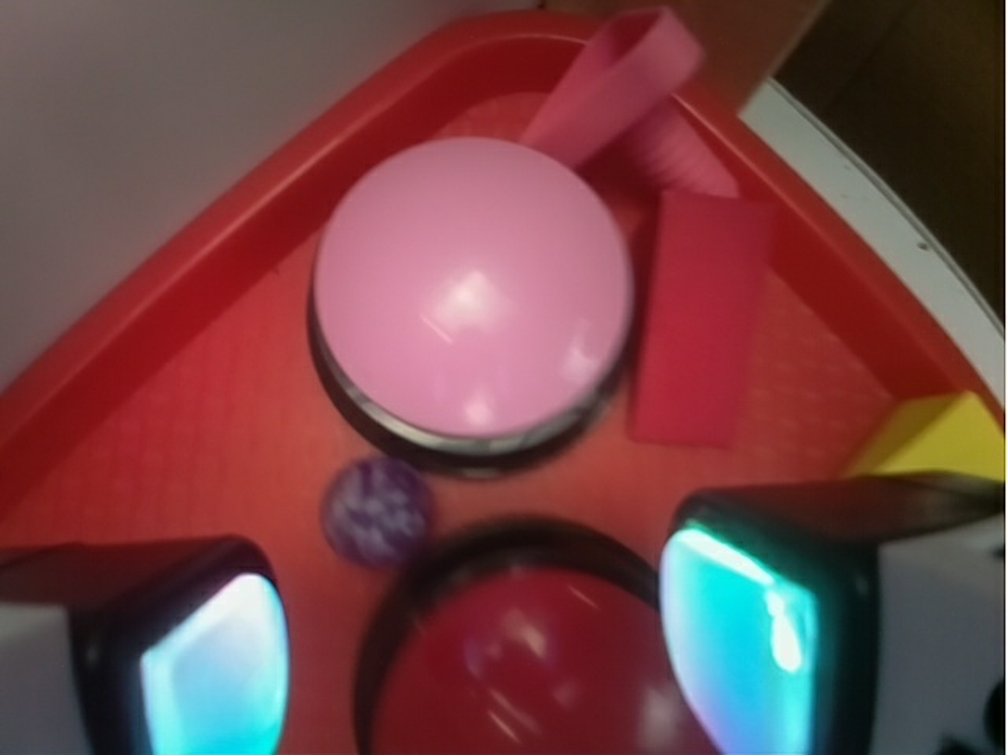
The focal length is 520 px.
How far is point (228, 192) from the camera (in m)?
0.137
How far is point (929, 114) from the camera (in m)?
0.153
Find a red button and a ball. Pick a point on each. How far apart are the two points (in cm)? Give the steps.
Red button: pixel (520, 661), depth ≈ 10.6 cm
Ball: pixel (378, 511), depth ≈ 12.1 cm
Difference across the image ≈ 4.3 cm
Depth difference = 12.1 - 10.6 = 1.5 cm
Total distance = √(difference across the image² + depth difference²) = √(4.3² + 1.5²) = 4.6 cm
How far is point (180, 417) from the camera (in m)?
0.145
